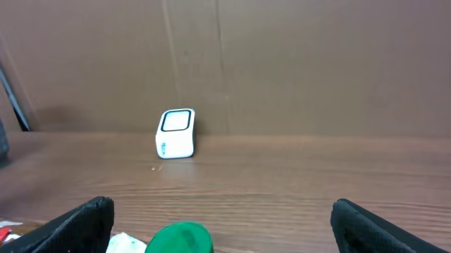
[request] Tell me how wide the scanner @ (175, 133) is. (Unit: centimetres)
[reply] approx. 9 centimetres
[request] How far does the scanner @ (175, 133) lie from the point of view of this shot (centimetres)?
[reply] approx. 55 centimetres
